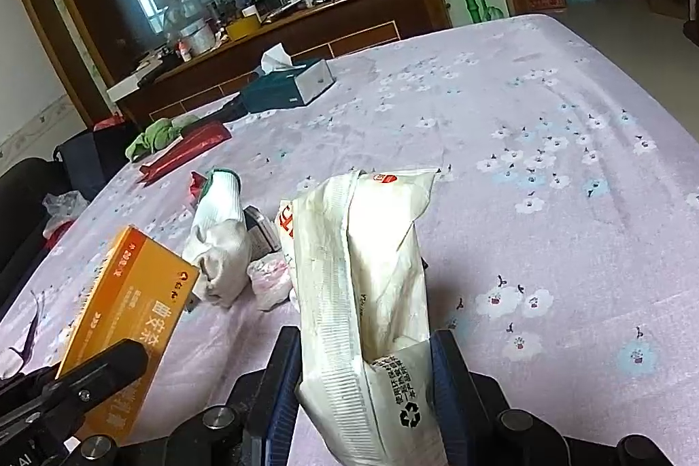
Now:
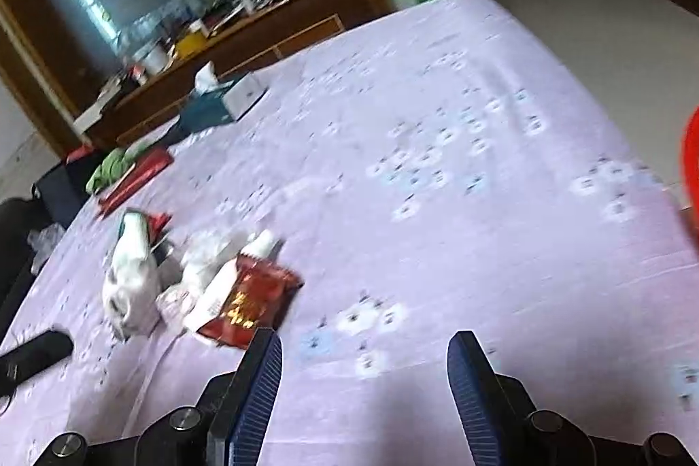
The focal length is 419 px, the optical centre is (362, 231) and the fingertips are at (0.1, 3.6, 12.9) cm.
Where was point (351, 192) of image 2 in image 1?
[466, 183]
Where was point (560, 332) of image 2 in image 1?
[697, 320]
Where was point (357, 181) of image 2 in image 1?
[470, 174]
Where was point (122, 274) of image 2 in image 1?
[213, 234]
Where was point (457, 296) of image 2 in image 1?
[602, 287]
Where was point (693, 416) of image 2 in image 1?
out of view
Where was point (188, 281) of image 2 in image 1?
[290, 252]
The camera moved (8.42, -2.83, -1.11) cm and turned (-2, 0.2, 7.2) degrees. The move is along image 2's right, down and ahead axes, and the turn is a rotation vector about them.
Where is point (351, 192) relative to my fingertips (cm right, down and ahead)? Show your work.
Match in image 1: (466, 183)
Lens distortion: small
Corrected for the turn = (466, 183) rotated by (2, -0.2, -7.2) degrees = (457, 156)
Parallax in x = 457 − 351 = 106 px
Pixels from centre = 457 − 362 = 95 px
Depth = (focal length × move right − pixels from centre × move ahead) ÷ parallax = (419 × 8.42 − 95 × (-1.11)) ÷ 106 = (3527.98 − (-105.45)) ÷ 106 = 3633.43 ÷ 106 = 34.3 cm
Right of the camera = (x − centre x) × depth ÷ focal length = (351 − 362) × 34.3 ÷ 419 = -0.9 cm
Down from the camera = (y − centre y) × depth ÷ focal length = (192 − 231) × 34.3 ÷ 419 = -3.2 cm
Offset = (right, down, depth) − fingertips = (-0.9, -3.2, 34.3) − (0.1, 3.6, 12.9) = (-1.0, -6.8, 21.4) cm
Would closing now pinch that exact spot? no
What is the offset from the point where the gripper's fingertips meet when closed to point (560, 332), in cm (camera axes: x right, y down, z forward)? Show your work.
Match in image 1: (697, 320)
Lens distortion: too large to triangulate
Depth by eye ≈ 17.3 cm
Right of the camera ≈ 9.1 cm
Down from the camera ≈ 4.6 cm
Offset = (right, down, depth) − fingertips = (9.1, 4.6, 17.3) − (0.1, 3.6, 12.9) = (9.0, 1.0, 4.4) cm
Would closing now pinch that exact spot? no
